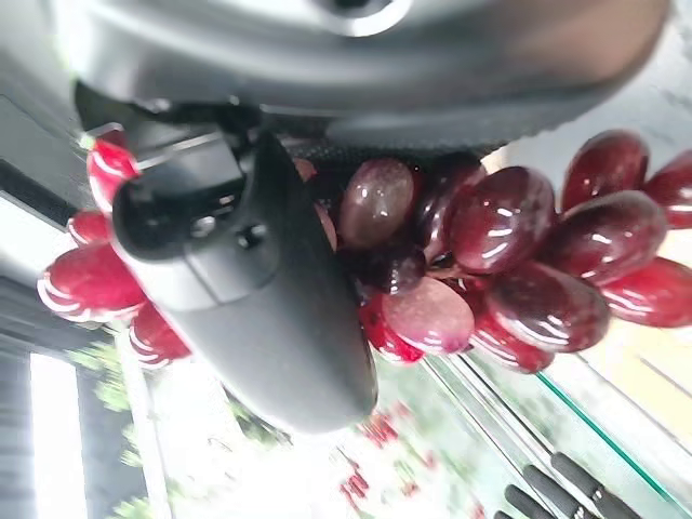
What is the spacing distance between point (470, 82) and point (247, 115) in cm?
3.5

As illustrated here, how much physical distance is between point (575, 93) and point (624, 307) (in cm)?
7.0

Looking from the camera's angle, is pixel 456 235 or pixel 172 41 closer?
pixel 172 41

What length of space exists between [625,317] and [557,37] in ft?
0.286

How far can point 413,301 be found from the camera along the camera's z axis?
89 millimetres

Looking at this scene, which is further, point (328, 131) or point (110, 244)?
point (110, 244)

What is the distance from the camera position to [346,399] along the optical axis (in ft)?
0.265

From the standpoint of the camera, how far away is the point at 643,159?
10.0cm

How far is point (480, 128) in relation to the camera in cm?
6.3

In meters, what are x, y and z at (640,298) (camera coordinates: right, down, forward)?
(0.082, 0.010, 0.092)

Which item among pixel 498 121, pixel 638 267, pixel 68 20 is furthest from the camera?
pixel 638 267

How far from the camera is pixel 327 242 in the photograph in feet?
0.235

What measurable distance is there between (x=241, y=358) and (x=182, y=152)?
38 mm

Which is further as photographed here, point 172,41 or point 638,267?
point 638,267

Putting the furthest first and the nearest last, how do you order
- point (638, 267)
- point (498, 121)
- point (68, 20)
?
1. point (638, 267)
2. point (498, 121)
3. point (68, 20)

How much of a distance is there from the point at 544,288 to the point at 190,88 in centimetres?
8.5

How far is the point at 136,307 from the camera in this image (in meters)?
0.101

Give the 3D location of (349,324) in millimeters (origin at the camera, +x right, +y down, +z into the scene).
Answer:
(1, 14, 78)

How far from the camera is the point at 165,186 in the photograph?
0.055 m

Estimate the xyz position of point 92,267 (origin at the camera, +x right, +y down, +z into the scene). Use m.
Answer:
(-0.071, 0.001, 0.094)

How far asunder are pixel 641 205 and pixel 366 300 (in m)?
0.074

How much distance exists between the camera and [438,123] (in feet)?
0.199

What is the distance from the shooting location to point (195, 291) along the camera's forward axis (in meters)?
0.055
